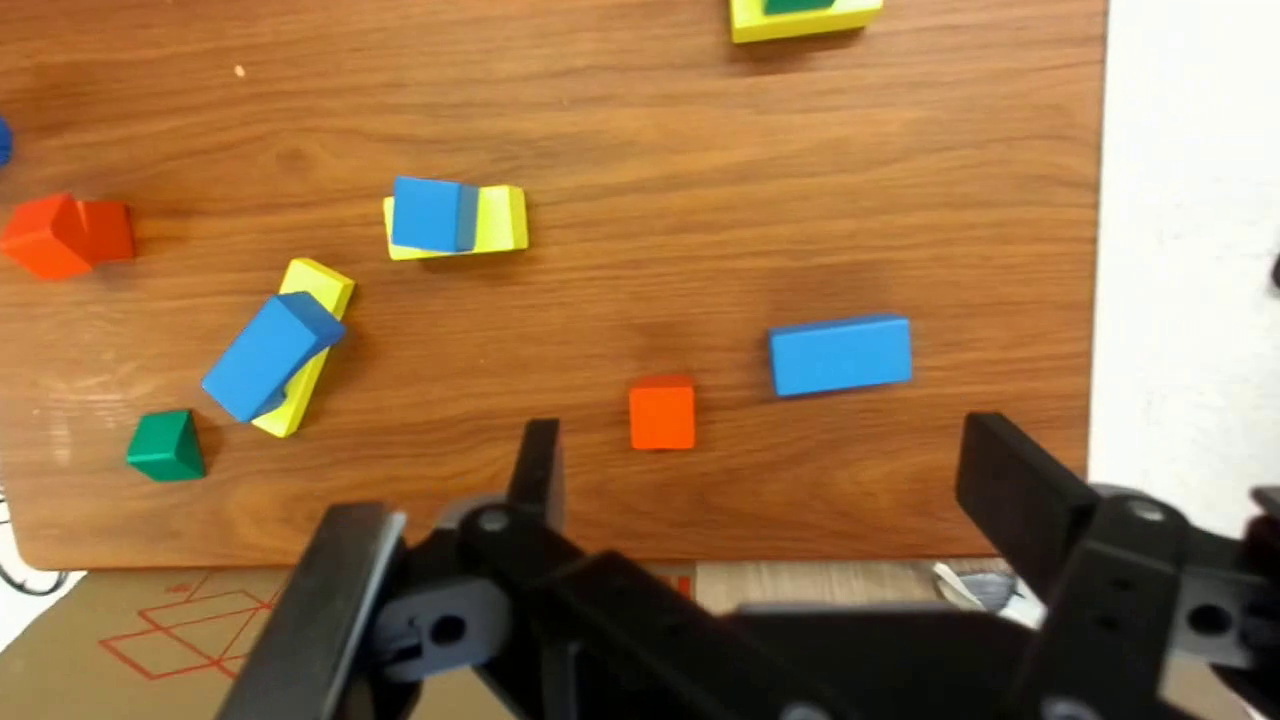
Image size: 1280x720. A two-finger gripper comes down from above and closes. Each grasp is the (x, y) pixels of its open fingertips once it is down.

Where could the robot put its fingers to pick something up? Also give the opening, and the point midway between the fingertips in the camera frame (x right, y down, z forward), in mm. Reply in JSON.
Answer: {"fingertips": [[827, 297], [839, 400]], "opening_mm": 50, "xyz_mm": [92, -6, 349]}

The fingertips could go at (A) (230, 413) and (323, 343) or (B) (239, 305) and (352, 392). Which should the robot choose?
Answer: B

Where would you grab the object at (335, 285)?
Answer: [[237, 305], [352, 394]]

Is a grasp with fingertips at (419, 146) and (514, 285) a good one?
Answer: Yes

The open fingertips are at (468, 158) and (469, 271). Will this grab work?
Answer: Yes

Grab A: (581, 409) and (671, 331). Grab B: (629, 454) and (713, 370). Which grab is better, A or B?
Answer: B

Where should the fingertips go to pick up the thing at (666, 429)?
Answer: [[615, 407], [716, 408]]

